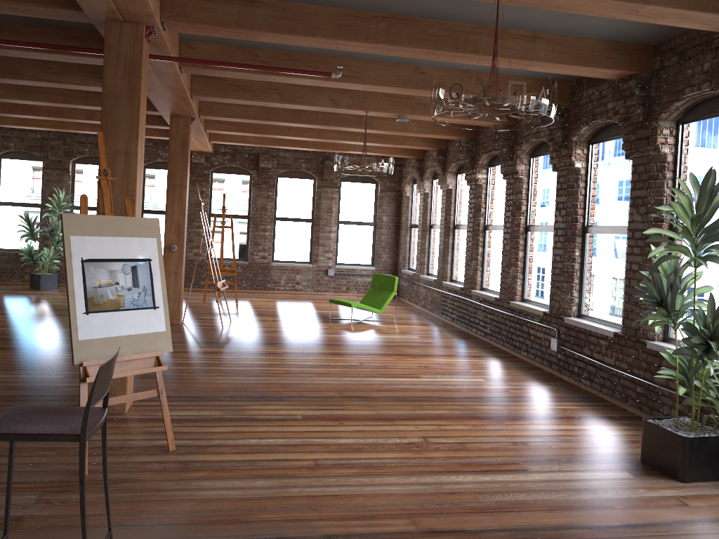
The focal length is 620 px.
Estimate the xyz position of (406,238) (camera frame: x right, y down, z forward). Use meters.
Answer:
(1.09, -0.06, 14.33)

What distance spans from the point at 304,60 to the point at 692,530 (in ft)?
17.4

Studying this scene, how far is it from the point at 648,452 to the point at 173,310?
22.4 feet

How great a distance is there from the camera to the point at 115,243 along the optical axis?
416cm

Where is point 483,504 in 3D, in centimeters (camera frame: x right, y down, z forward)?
(72, 154, 362)

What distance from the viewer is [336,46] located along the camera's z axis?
5355mm

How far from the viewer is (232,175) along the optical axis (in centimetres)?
1425

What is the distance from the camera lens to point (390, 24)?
5.24m

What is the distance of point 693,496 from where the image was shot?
3.91 metres

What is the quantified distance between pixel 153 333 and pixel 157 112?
18.9 feet

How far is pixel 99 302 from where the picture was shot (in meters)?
3.99

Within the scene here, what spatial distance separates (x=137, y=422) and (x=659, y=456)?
3796mm

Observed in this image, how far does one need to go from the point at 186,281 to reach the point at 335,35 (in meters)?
9.88

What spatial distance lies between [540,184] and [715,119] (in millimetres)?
3103

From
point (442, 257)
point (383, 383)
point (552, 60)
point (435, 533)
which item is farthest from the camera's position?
point (442, 257)

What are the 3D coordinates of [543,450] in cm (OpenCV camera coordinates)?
(136, 155, 461)

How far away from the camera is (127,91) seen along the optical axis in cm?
487

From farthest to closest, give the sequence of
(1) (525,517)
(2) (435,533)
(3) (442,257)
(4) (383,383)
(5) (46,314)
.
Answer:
1. (3) (442,257)
2. (5) (46,314)
3. (4) (383,383)
4. (1) (525,517)
5. (2) (435,533)

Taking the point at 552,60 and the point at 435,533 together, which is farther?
the point at 552,60

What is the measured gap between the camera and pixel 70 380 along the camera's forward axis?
19.2 feet

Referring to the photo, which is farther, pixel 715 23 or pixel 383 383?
pixel 383 383

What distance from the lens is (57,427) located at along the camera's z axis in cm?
247

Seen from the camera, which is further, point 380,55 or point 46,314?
point 46,314
